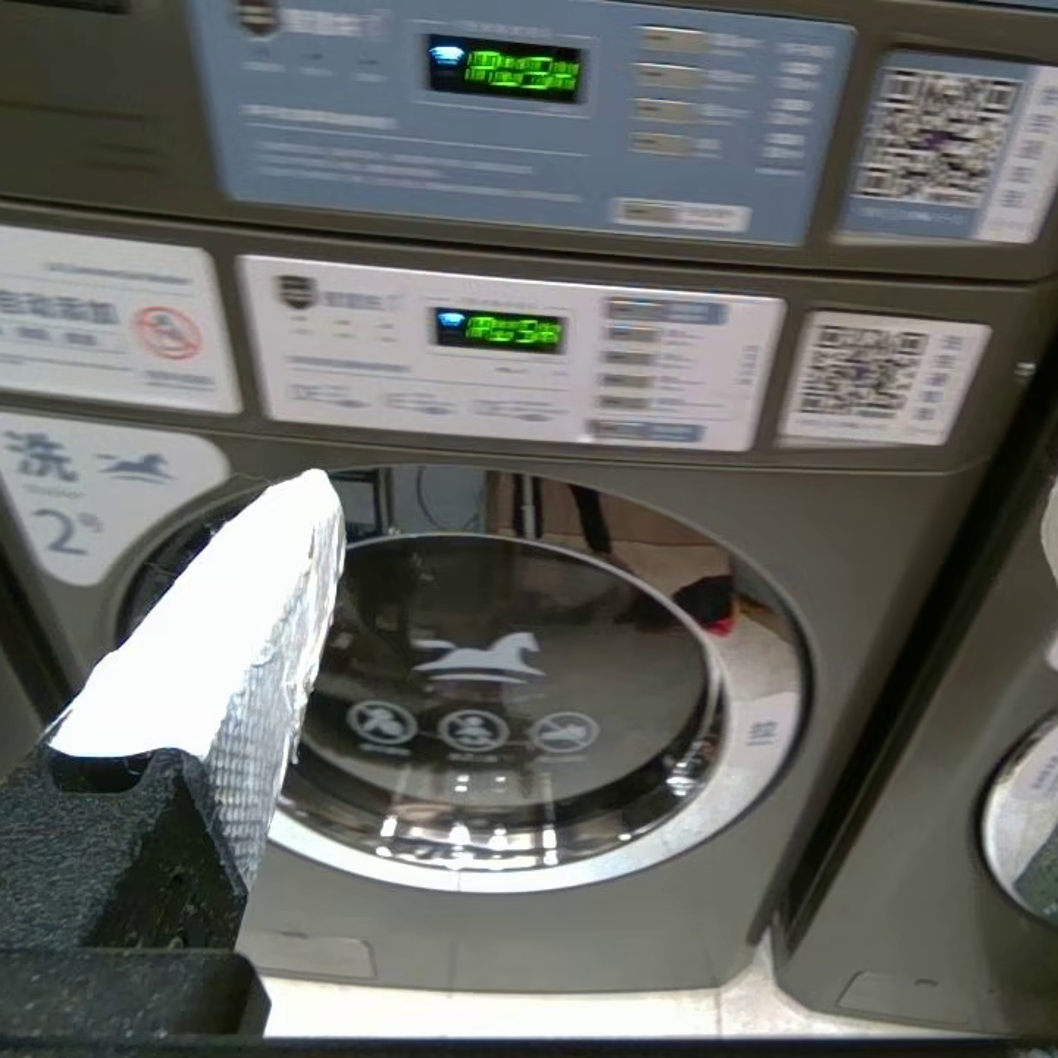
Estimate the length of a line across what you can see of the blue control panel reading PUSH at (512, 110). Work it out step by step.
Actual span ~ 28.1 cm
Endpoints: (206, 89), (829, 132)
Span in the image = sqrt((829 - 206)**2 + (132 - 89)**2) = 624 px
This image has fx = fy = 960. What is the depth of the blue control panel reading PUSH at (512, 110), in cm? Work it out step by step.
Depth = focal length * actual span / span in the image = 960 * 28.1 / 624 = 43.2 cm
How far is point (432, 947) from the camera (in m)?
1.052
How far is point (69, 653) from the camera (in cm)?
72.4
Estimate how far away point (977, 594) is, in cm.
70.0
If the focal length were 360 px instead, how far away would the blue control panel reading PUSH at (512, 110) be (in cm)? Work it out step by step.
Depth = focal length * actual span / span in the image = 360 * 28.1 / 624 = 16.2 cm
